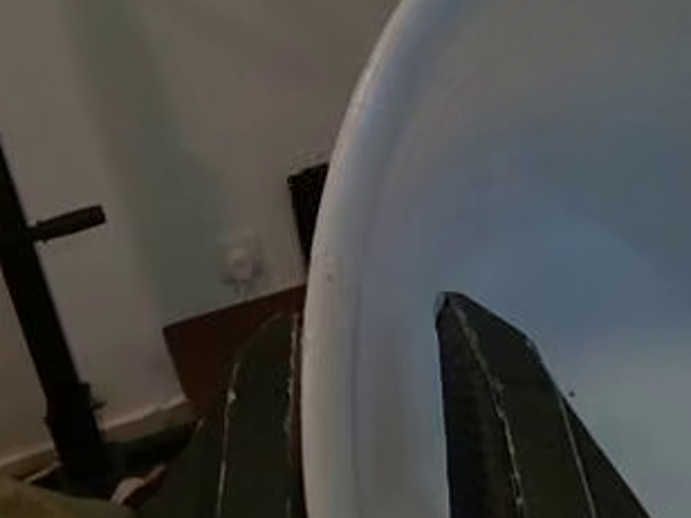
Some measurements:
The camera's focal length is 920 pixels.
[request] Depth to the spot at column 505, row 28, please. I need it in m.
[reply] 0.122 meters
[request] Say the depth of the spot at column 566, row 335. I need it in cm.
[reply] 14.7 centimeters
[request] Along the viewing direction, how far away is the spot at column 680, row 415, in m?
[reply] 0.154 meters
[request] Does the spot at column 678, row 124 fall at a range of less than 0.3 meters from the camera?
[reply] yes
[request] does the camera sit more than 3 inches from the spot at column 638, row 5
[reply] yes
